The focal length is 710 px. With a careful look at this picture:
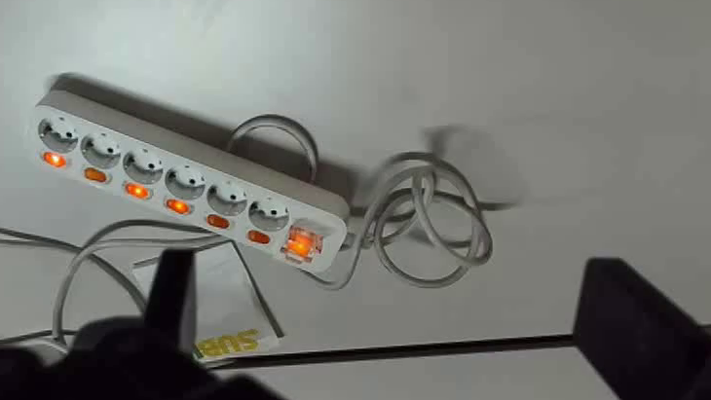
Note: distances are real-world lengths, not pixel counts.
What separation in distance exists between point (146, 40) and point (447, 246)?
0.346 m

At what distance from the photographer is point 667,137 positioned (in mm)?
682

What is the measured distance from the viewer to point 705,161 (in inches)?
27.40

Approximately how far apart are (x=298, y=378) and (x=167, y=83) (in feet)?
1.351

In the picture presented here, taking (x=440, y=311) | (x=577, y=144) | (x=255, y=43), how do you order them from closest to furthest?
(x=255, y=43)
(x=577, y=144)
(x=440, y=311)

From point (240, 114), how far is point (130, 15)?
13.4 cm

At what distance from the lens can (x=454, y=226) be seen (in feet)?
2.415

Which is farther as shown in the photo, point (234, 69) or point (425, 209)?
point (425, 209)

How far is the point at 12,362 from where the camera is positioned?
102mm

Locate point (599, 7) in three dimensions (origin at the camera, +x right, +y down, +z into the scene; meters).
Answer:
(0.194, -0.156, 0.611)

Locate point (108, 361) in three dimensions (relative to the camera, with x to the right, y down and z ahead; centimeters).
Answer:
(-3.8, 2.5, 10.7)

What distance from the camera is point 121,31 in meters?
0.618

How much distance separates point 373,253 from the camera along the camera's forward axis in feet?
2.498

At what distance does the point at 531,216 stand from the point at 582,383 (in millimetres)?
256

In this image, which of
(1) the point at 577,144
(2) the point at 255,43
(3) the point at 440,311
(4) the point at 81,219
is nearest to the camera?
(2) the point at 255,43

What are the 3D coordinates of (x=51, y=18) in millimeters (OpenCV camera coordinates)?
(-272, -164, 610)

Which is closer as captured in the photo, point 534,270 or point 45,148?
point 45,148

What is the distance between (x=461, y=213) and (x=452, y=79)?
5.76 inches

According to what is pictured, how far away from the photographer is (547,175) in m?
0.705

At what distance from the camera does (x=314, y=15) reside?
0.611 meters

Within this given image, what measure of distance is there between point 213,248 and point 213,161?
0.442ft

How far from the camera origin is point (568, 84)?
2.135 feet

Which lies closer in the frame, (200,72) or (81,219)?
(200,72)
